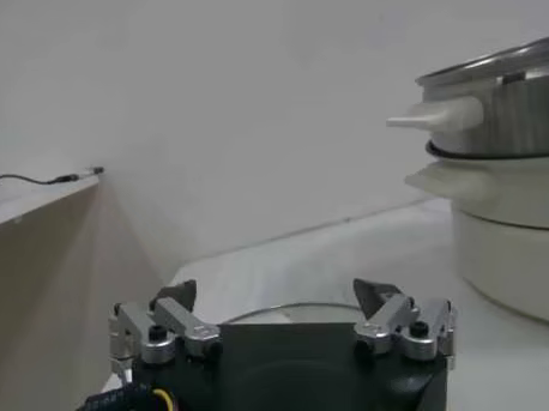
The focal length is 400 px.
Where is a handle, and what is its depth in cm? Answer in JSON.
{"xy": [447, 116], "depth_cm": 31.0}
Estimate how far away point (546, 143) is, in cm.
27.2
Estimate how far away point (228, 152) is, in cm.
71.7
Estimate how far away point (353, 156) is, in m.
0.697
